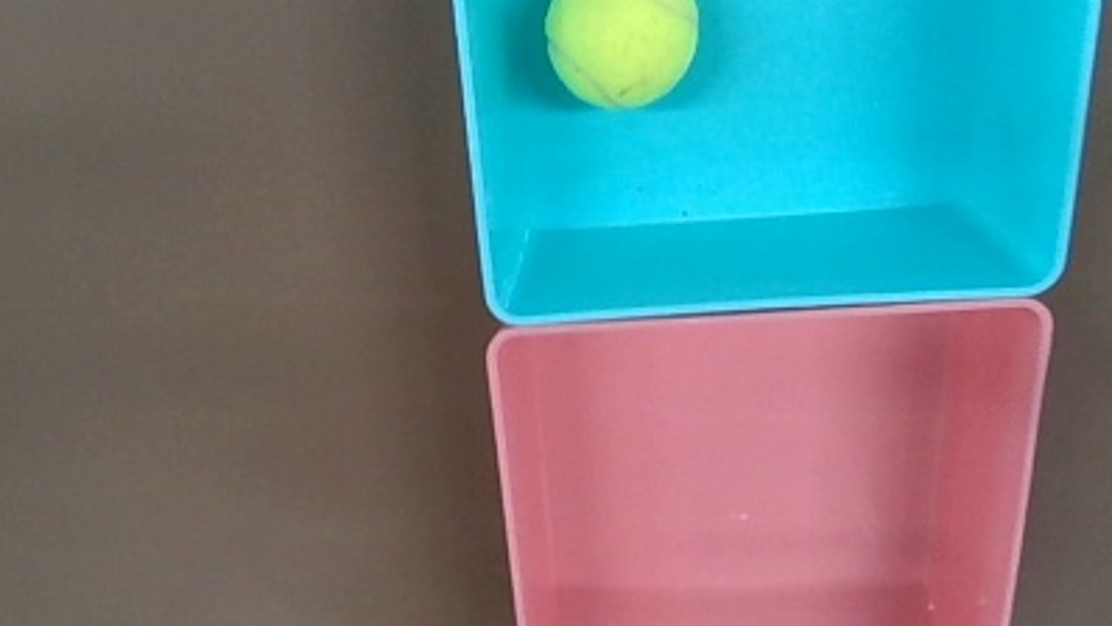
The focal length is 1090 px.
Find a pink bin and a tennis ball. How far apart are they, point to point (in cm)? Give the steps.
Pink bin: at (764, 507), depth ~ 61.1 cm
Tennis ball: at (621, 23), depth ~ 44.4 cm
Difference across the image ~ 23.4 cm
Depth difference = 61.1 - 44.4 = 16.7 cm
Straight-line distance = sqrt(difference across the image**2 + depth difference**2) = sqrt(23.4**2 + 16.7**2) = 28.7 cm
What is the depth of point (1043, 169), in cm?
43.7
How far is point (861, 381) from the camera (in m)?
0.572
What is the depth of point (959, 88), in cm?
50.1
